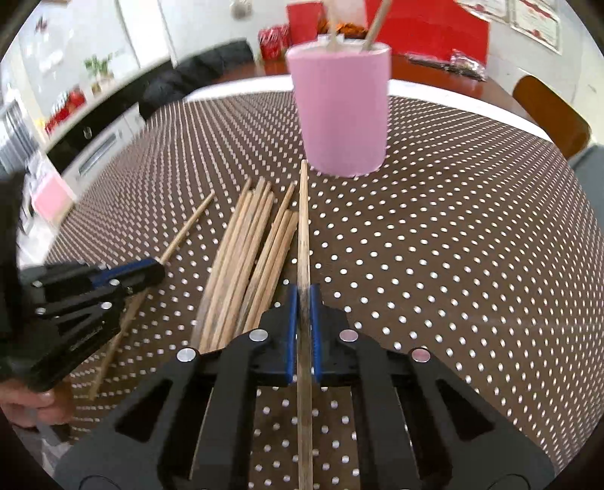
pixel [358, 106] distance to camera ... 148 mm
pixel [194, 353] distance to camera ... 67 mm
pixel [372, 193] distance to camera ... 183 mm
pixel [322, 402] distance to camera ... 102 mm
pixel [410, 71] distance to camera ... 407 mm
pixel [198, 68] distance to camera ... 537 mm
